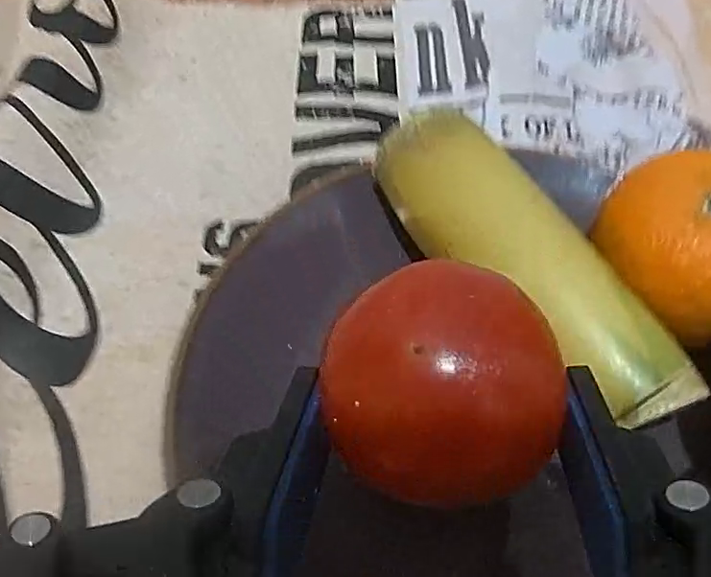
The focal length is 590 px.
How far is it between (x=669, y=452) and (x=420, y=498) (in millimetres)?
86

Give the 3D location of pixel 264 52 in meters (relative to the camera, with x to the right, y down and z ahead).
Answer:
(-0.042, -0.100, 0.237)

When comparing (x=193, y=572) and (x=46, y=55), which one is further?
(x=46, y=55)

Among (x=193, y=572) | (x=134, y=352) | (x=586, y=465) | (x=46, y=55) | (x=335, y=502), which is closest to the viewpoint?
(x=193, y=572)

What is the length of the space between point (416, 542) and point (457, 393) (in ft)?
0.20

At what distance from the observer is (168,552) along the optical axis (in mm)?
71

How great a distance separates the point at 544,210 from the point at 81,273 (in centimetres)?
14.9

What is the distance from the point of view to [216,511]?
3.14 inches

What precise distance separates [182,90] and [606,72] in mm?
180

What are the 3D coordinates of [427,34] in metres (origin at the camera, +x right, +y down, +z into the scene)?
(0.030, -0.113, 0.243)

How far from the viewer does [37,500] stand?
142 millimetres

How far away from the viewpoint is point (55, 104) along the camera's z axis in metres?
0.20

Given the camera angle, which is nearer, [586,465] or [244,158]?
[586,465]

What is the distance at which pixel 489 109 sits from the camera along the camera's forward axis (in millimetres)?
220

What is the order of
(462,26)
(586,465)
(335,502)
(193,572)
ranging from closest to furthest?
(193,572) → (586,465) → (335,502) → (462,26)

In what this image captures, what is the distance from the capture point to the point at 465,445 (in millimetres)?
96

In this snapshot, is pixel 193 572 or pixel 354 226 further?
pixel 354 226

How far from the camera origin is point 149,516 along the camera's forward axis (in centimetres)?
7.8

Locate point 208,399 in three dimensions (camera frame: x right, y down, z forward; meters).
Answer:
(-0.037, 0.027, 0.141)

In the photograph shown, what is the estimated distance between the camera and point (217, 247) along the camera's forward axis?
0.19m

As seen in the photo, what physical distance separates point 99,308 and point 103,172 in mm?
56

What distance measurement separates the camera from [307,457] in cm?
10.1
